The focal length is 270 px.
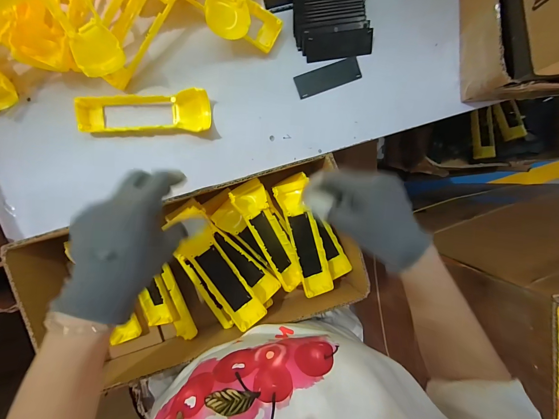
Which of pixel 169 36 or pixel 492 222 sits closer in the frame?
pixel 169 36

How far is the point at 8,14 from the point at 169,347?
435 mm

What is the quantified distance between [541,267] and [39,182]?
0.681 m

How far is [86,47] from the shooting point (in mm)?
299

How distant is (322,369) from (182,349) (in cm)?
22.6

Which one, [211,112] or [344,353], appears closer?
[344,353]

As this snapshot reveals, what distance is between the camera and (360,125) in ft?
1.255

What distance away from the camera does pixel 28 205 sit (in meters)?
0.360

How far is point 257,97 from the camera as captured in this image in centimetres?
36.8

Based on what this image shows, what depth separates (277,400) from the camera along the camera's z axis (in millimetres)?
222

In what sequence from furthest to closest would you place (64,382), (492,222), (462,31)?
1. (492,222)
2. (462,31)
3. (64,382)

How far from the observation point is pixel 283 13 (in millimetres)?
358

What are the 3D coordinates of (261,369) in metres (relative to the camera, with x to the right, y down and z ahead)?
(-0.016, 0.147, 0.244)

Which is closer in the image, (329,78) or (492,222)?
(329,78)

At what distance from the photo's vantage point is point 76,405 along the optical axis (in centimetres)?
22.5

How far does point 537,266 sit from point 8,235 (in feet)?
2.369

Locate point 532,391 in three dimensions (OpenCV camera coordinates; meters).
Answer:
(0.316, 0.228, 0.333)

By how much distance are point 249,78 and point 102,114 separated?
0.198m

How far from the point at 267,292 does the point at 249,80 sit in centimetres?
29.8

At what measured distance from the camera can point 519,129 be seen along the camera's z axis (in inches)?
22.75

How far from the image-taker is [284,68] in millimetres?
364

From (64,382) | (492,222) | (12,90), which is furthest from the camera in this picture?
(492,222)

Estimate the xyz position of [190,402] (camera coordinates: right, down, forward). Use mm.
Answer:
(-75, 164, 227)
